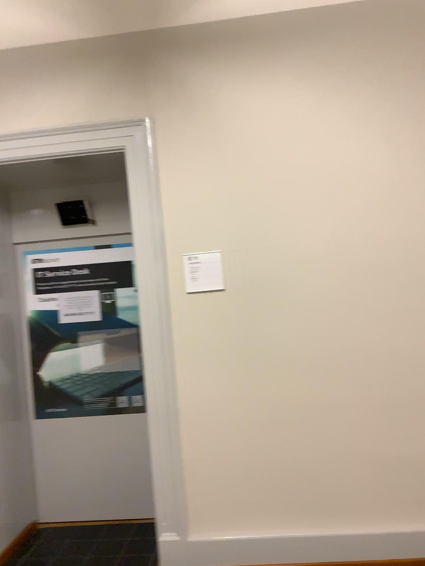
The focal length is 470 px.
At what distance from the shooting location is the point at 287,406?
2.53 meters

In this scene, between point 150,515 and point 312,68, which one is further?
point 150,515

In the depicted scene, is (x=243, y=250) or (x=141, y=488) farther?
(x=141, y=488)

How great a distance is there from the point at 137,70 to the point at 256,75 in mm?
667

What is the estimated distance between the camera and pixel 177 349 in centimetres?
259

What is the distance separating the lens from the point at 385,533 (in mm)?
2451

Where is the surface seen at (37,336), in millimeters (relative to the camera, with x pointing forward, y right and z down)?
(3311, -1224, 417)

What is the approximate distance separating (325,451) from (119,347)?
152 cm

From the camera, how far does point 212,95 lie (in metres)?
2.60

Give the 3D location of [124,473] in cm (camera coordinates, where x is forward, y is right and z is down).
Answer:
(325, -60, 136)

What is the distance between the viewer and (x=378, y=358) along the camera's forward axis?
2.50m

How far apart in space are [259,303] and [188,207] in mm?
652

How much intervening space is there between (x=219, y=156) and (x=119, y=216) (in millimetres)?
971

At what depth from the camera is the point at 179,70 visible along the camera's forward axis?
8.57ft

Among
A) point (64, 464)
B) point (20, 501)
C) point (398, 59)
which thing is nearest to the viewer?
point (398, 59)

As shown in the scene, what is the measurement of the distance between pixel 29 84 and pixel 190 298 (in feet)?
5.02

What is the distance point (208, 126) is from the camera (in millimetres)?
2592

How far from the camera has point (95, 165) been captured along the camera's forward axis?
289 centimetres

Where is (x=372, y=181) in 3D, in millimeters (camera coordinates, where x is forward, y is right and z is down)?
(2514, 857, -511)

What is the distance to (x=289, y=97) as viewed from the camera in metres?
2.56

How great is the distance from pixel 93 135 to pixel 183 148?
51 cm

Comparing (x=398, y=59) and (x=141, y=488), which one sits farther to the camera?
(x=141, y=488)

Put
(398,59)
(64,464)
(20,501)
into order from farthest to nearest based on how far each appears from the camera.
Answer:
(64,464), (20,501), (398,59)
